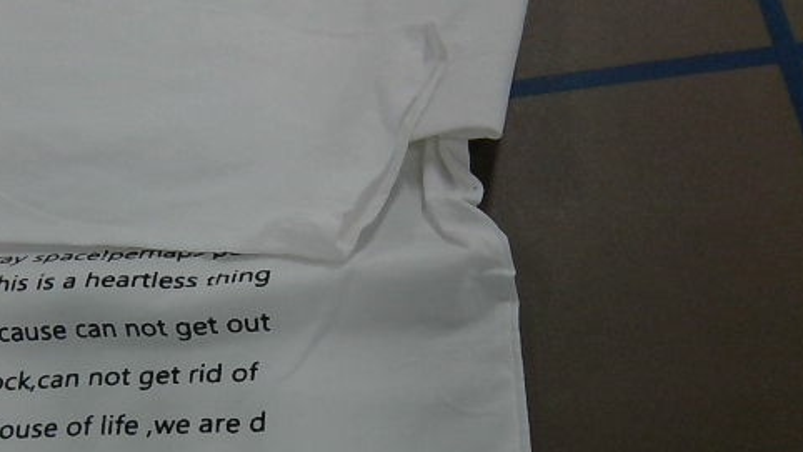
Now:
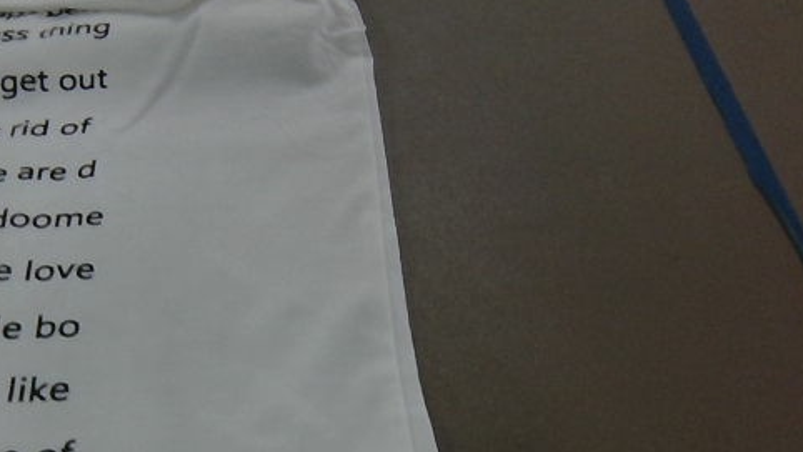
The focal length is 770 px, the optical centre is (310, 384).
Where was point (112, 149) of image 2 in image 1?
[278, 399]
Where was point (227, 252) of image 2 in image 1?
out of view
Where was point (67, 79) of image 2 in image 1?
[234, 322]
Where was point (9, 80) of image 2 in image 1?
[183, 326]
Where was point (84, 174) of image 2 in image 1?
[255, 427]
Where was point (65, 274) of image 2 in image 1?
out of view
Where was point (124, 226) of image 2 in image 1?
out of view
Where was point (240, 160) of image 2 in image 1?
[394, 416]
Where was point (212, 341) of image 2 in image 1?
out of view
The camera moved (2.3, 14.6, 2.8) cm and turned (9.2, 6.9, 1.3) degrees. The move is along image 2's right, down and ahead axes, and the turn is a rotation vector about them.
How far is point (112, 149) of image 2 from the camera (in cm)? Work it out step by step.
In image 1: (278, 399)
Lens distortion: small
Corrected for the turn = (278, 399) rotated by (-9.2, -6.9, -1.3) degrees = (184, 527)
Shift in y = 527 − 149 = 378 px
Pixels from centre = 527 − 384 = 143 px
Depth = (focal length × move down − pixels from centre × move ahead) / shift = (770 × 14.6 − 143 × 2.8) / 378 = (11242 − 400.4) / 378 = 10841.6 / 378 = 28.7 cm
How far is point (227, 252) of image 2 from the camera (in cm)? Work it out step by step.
In image 1: out of view, so can't triangulate
Depth ≈ 26.4 cm
